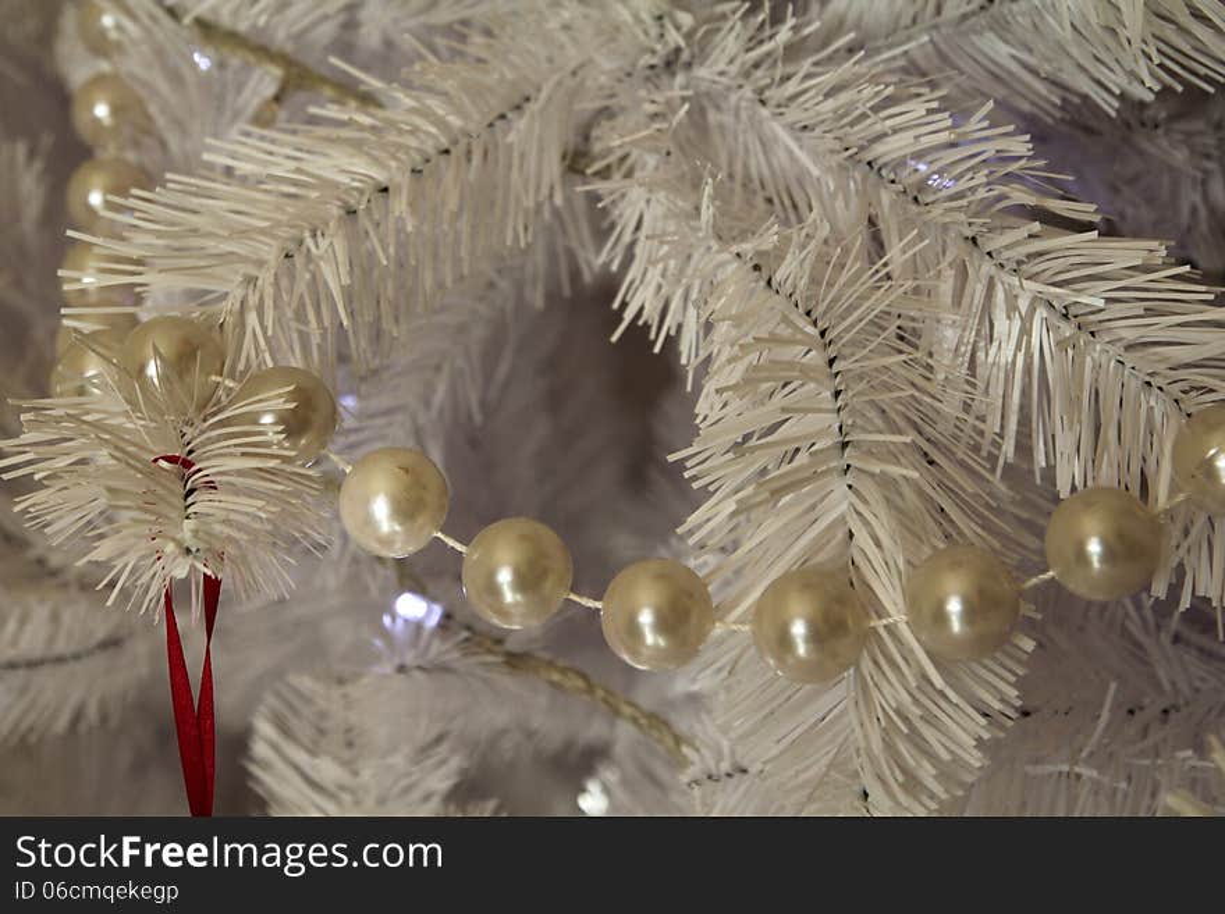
Operator: Looking at this photo, what's the depth of the red ribbon? Tell me briefly.
Robot: Along the camera's viewing axis, the red ribbon is 0.164 m out.
Operator: Looking at this photo, what's the depth of the round pearl bead at pixel [1103, 544]? Tell me briefly.
Robot: Along the camera's viewing axis, the round pearl bead at pixel [1103, 544] is 0.148 m out.
Operator: Looking at this photo, what's the depth of the surface at [897, 747]? Tell me briefly.
Robot: Along the camera's viewing axis, the surface at [897, 747] is 0.154 m out.
Operator: Looking at this photo, what's the depth of the cream pearl bead at pixel [962, 603]? Tell me briefly.
Robot: Along the camera's viewing axis, the cream pearl bead at pixel [962, 603] is 0.146 m out.
Operator: Looking at this photo, what's the depth of the surface at [496, 3]? Tell me briefly.
Robot: Along the camera's viewing axis, the surface at [496, 3] is 0.205 m out.
